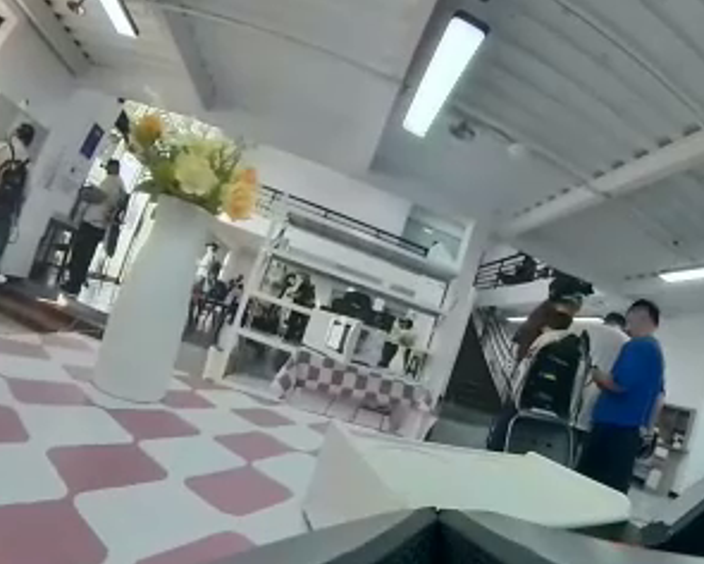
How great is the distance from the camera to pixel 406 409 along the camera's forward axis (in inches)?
85.07

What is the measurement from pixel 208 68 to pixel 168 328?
4064 millimetres

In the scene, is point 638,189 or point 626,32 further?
point 638,189

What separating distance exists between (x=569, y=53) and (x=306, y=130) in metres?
2.96

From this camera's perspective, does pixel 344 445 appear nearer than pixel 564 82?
Yes

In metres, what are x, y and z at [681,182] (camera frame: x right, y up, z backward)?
(2.682, 0.936, -2.196)

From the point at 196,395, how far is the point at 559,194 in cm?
388.2

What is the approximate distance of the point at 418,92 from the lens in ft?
7.52

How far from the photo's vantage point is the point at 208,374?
11.371 ft

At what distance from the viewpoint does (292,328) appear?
444.0cm

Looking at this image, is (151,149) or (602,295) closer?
(151,149)

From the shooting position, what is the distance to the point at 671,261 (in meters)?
3.32

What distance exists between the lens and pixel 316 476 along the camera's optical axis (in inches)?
10.80

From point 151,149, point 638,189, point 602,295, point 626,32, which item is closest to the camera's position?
point 151,149

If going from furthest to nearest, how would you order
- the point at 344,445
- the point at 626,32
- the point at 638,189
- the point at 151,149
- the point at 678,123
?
the point at 638,189 > the point at 678,123 > the point at 626,32 > the point at 151,149 > the point at 344,445

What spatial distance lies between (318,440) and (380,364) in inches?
80.40

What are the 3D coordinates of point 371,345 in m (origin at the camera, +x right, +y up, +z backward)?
(0.122, -0.428, -2.430)

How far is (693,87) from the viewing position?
1.46 m

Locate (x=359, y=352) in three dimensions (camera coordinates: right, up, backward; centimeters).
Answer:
(3.9, -46.7, -238.5)

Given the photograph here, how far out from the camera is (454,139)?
331.8 cm

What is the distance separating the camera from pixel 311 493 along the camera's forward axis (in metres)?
0.27

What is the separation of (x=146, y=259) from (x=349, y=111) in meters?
3.47

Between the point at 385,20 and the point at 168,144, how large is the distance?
2481 mm
